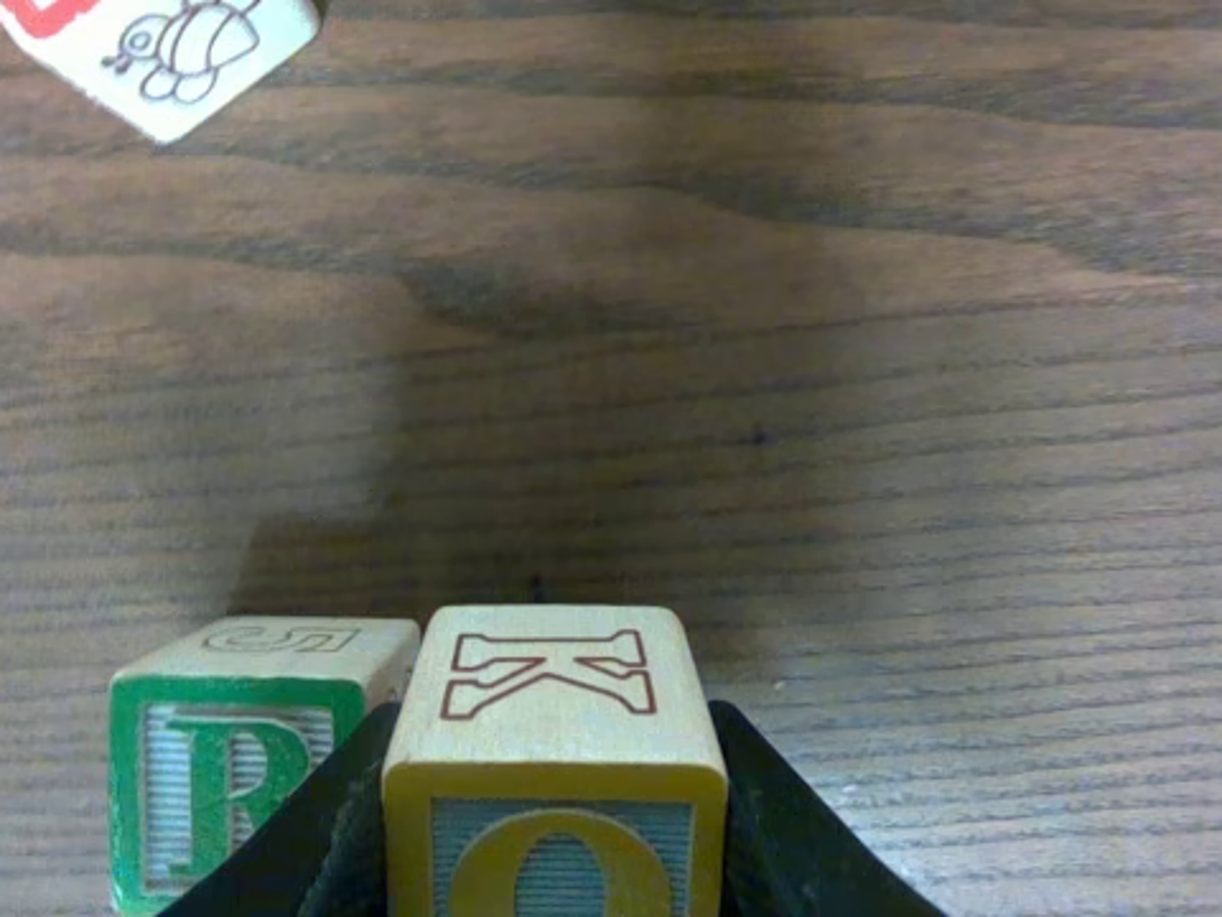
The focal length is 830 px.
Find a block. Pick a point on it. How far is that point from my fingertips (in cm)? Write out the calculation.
Where the fingertips would meet: at (532, 752), depth ≈ 9.5 cm
Block: at (553, 775), depth ≈ 7.1 cm
Forward = object depth - fingertip depth = 7.1 - 9.5 = -2.4 cm
Right of the fingertips ≈ 0.2 cm
Down from the fingertips ≈ -0.7 cm
Total distance = sqrt(forward^2 + right^2 + down^2) = sqrt((-2.4)^2 + 0.2^2 + (-0.7)^2) = 2.5 cm
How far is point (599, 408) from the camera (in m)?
0.12
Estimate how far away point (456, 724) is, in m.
0.08
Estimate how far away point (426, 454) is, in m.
0.12
